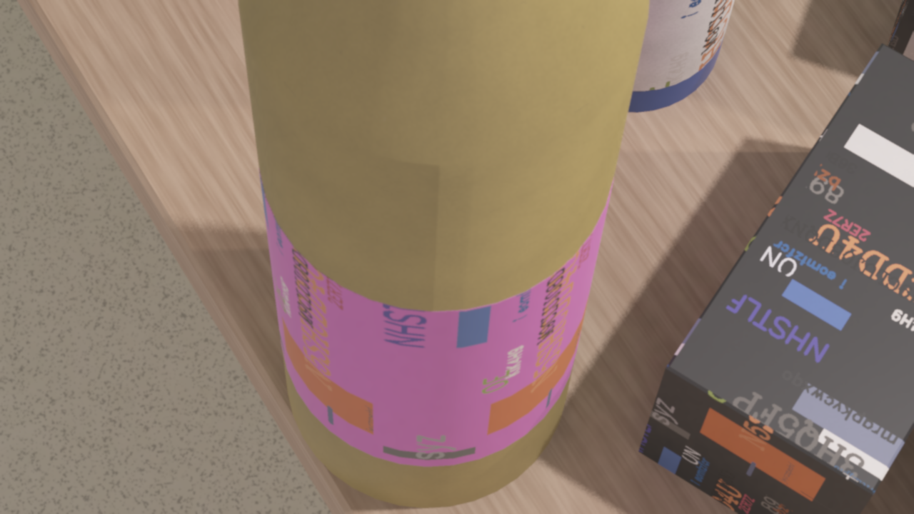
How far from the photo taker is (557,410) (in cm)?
63.2

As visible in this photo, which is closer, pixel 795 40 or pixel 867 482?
pixel 867 482

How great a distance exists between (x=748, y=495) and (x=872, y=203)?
0.094 metres

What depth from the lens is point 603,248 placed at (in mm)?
682

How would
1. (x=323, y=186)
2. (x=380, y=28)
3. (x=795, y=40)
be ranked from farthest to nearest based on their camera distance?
(x=795, y=40)
(x=323, y=186)
(x=380, y=28)

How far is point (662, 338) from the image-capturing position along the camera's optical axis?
26.36 inches

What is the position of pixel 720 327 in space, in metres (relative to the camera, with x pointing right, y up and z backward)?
(0.074, -0.020, -0.593)

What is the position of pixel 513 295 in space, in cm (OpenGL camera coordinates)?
(1.3, -0.9, -50.4)

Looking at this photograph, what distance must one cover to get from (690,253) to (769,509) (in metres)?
0.095

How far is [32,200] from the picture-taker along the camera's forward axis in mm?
1501

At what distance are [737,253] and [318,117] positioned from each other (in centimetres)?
27.7

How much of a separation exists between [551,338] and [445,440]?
54 millimetres

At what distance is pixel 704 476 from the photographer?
63.7cm

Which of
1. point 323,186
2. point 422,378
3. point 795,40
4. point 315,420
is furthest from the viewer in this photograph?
point 795,40

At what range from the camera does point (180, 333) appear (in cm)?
146.3

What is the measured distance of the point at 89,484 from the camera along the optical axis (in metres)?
1.416

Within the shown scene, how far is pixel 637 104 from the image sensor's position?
2.288ft

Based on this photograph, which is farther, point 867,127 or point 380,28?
point 867,127

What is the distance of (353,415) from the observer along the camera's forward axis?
585 mm

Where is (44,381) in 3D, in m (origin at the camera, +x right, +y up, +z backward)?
(-0.282, -0.085, -1.445)

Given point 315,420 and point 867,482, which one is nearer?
point 867,482

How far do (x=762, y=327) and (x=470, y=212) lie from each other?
16.4 centimetres

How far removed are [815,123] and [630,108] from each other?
0.202 feet
